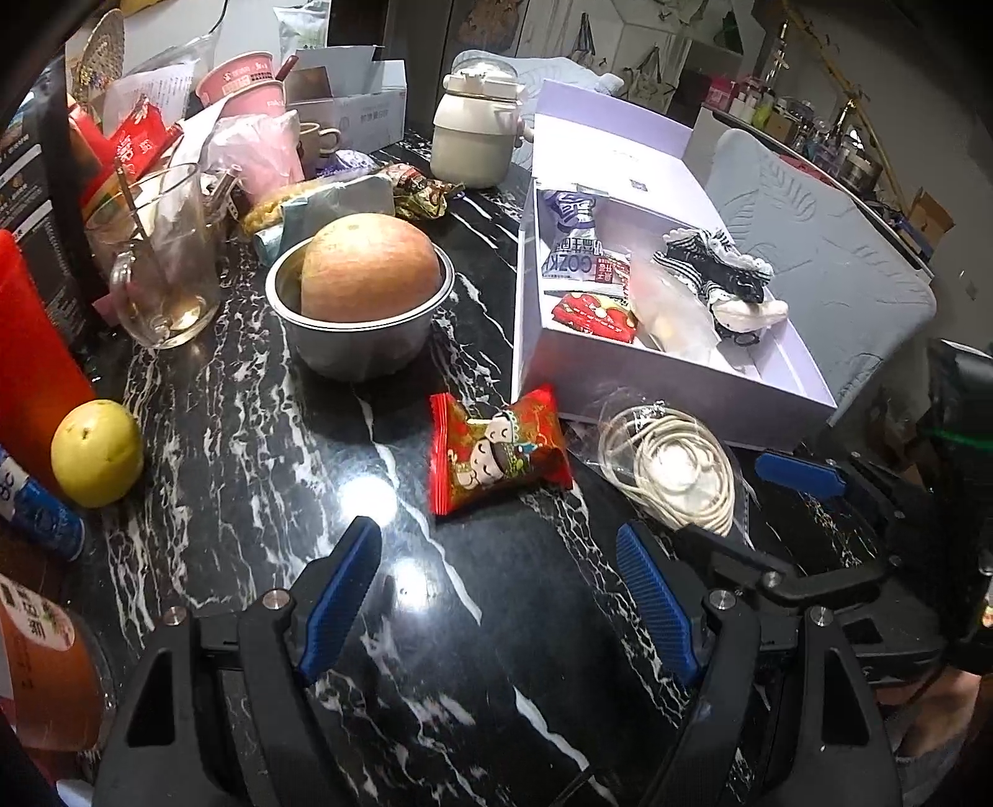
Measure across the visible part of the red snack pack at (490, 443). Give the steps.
Actual size ~ 5.9 cm
Edges: (430, 456), (560, 429)
Size in pixels = sqrt((560 - 430)**2 + (456 - 429)**2) = 133 px
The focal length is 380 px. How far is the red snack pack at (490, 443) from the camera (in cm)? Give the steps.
Depth = focal length * actual size / size in pixels = 380 * 5.9 / 133 = 16.9 cm
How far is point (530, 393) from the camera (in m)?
0.183
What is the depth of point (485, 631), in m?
0.139
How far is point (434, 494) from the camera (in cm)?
15.8
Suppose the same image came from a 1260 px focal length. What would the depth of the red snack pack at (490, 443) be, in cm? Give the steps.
Depth = focal length * actual size / size in pixels = 1260 * 5.9 / 133 = 55.9 cm
